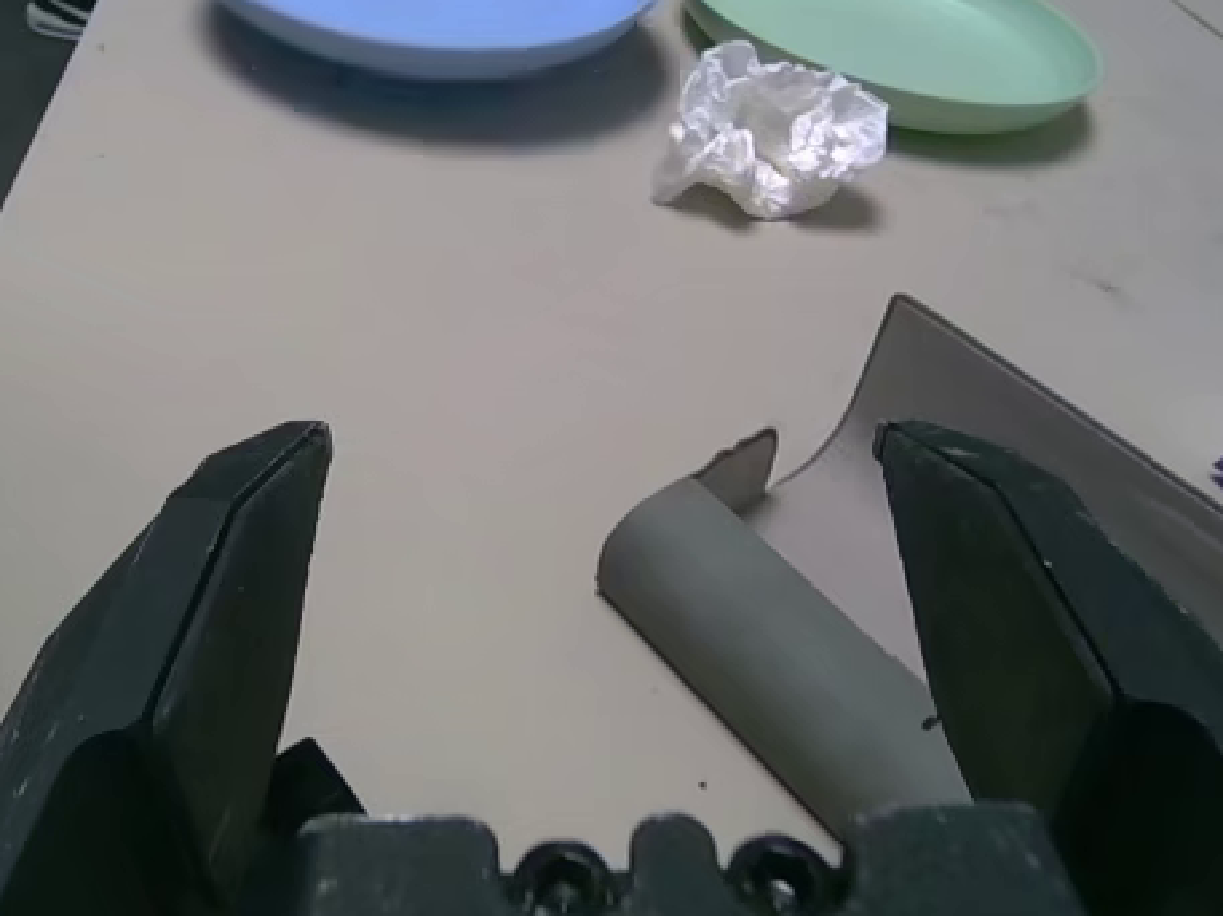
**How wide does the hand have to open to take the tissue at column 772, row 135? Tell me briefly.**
Approximately 61 millimeters.

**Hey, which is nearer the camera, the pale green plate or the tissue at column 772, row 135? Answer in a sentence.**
The tissue is in front.

